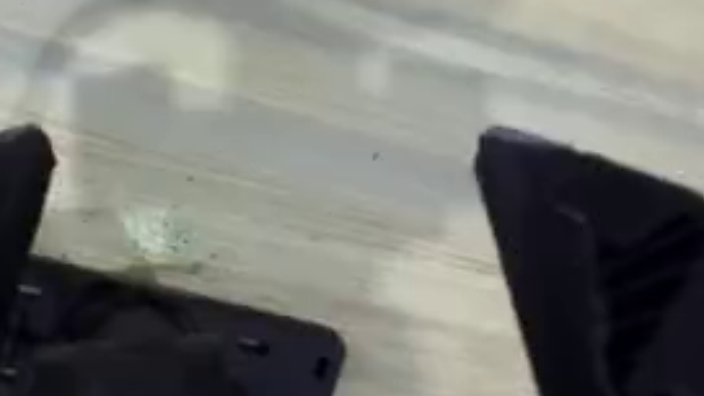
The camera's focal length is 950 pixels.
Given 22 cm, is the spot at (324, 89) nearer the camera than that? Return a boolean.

false

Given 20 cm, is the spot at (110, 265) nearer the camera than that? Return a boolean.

false

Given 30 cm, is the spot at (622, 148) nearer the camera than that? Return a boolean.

false

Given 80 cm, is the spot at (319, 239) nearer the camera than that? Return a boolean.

true

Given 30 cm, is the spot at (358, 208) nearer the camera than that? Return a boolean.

false

